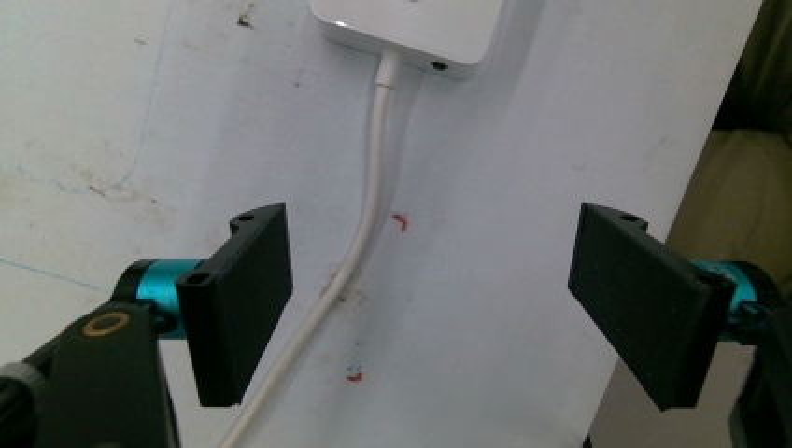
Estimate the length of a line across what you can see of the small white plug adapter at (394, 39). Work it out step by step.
Real size: about 8.2 cm
Opposite edges: (327, 39), (490, 39)
Size in pixels = 490 - 327 = 163 px
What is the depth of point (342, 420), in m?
0.243
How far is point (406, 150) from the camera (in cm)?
22.2
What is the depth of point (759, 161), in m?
0.339
